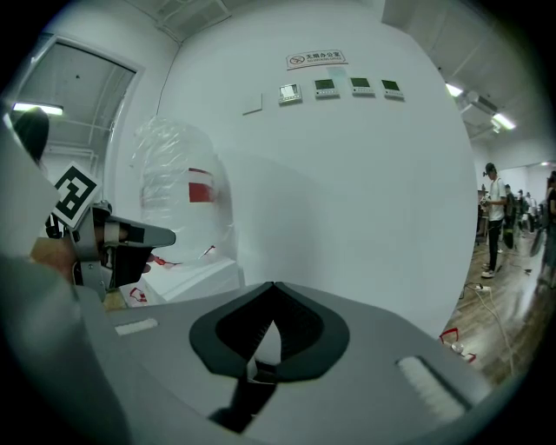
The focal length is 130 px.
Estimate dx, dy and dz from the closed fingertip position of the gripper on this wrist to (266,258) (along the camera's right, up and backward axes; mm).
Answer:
(-38, -83, -349)

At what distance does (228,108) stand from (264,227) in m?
0.522

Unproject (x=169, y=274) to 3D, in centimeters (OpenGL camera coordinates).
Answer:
(-31.3, -15.5, -29.8)

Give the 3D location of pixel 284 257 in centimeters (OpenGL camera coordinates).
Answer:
(2.0, -12.7, -43.5)

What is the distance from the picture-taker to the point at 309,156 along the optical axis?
1.236ft

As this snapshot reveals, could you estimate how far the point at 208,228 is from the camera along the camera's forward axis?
0.381 metres

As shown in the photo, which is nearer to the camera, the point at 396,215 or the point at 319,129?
the point at 396,215

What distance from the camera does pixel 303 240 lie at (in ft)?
1.345

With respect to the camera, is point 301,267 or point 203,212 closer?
point 203,212

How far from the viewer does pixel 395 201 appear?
31.2cm

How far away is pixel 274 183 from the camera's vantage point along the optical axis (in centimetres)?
42.0

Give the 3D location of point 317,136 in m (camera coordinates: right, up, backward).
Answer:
(0.121, 0.261, -0.361)

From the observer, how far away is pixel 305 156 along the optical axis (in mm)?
380

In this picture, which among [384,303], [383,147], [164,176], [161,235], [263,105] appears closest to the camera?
[161,235]

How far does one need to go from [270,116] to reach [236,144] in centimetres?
16.3

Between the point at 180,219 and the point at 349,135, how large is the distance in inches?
21.56

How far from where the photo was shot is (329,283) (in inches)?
15.57

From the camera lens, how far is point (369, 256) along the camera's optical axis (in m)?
0.350

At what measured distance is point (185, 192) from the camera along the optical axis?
0.307 meters

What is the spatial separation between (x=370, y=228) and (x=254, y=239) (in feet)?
1.257

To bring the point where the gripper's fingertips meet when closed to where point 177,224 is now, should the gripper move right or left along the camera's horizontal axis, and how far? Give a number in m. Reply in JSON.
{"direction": "left", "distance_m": 0.267}

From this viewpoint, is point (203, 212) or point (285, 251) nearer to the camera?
point (203, 212)

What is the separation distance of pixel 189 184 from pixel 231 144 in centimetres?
24.5

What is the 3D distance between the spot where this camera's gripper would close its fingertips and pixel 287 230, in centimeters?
31.9

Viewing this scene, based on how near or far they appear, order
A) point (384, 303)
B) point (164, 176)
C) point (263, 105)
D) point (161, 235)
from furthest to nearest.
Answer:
point (263, 105), point (384, 303), point (164, 176), point (161, 235)

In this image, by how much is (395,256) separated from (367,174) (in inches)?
10.73

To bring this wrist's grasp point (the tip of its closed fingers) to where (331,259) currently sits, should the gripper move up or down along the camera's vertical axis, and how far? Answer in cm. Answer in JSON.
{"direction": "down", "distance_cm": 7.0}
